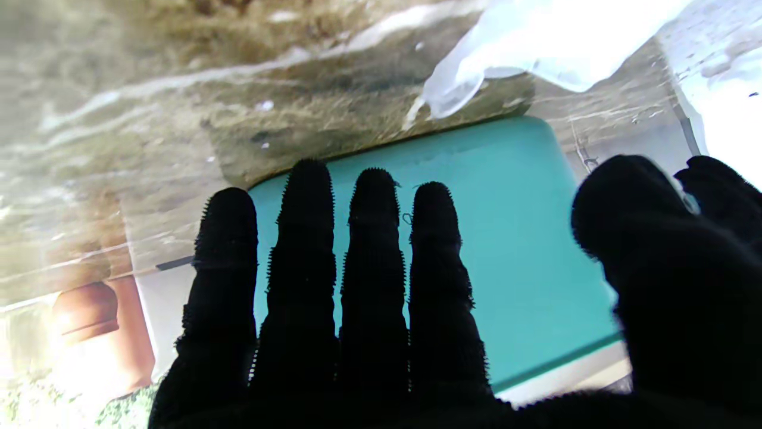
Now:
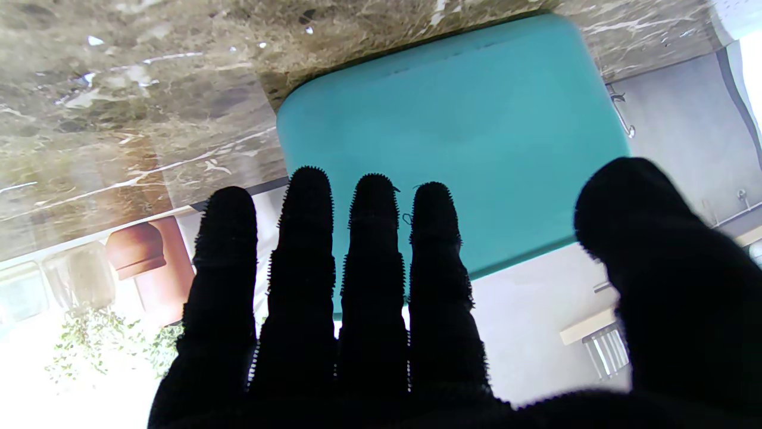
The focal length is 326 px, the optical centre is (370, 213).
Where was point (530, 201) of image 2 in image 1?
[505, 321]
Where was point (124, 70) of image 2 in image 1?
[41, 191]
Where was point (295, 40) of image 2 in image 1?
[249, 153]
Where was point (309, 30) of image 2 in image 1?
[265, 145]
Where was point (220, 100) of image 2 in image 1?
[168, 200]
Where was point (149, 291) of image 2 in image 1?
[98, 358]
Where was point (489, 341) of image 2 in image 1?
hidden
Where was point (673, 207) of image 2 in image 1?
on the gripper
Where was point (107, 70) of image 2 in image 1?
[19, 194]
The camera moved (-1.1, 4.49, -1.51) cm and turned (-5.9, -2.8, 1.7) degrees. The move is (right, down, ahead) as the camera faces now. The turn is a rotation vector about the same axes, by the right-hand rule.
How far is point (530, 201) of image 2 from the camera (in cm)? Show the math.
In image 1: (505, 321)
Lens distortion: small
With the camera's turn undone = (505, 321) rotated by (5.9, 2.8, -1.7) degrees = (523, 283)
Shift in y = 283 - 201 = 82 px
Pixels from centre = 283 - 213 = 70 px
Depth = (focal length · move down - pixels from centre · move ahead) / shift = (326 · 4.49 - 70 · (-1.51)) / 82 = (1463.74 - (-105.7)) / 82 = 1569.44 / 82 = 19.1 cm
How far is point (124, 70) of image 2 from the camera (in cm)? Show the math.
In image 1: (41, 191)
Lens distortion: small
With the camera's turn undone = (41, 191) rotated by (5.9, 2.8, -1.7) degrees = (68, 168)
Shift in y = 168 - 70 = 98 px
Pixels from centre = 168 - 213 = -45 px
Depth = (focal length · move down - pixels from centre · move ahead) / shift = (326 · 4.49 - (-45) · (-1.51)) / 98 = (1463.74 - 67.95) / 98 = 1395.79 / 98 = 14.2 cm
